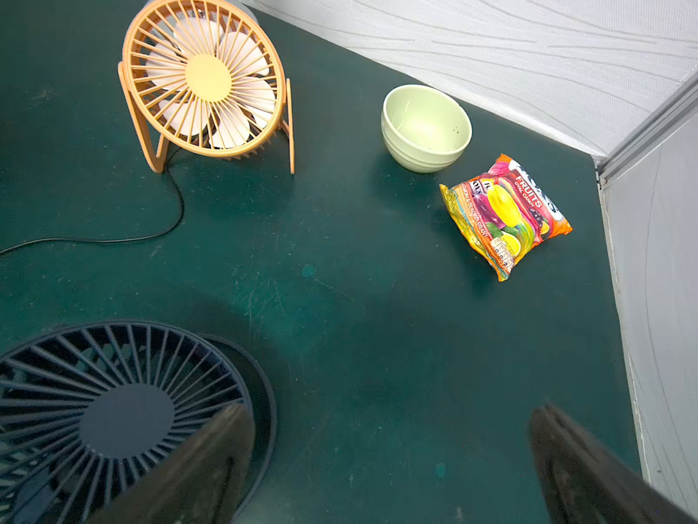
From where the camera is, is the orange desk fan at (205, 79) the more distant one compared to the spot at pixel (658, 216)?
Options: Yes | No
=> No
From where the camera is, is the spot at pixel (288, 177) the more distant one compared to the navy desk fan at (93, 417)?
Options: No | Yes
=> Yes
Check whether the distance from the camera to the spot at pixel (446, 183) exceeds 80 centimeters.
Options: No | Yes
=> No
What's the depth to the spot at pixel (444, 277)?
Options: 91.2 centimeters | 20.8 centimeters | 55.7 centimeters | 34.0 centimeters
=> 34.0 centimeters
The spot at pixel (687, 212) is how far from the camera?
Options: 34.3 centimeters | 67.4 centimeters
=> 34.3 centimeters
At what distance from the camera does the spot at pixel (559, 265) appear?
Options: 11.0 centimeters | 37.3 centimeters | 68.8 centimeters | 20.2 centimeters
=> 37.3 centimeters
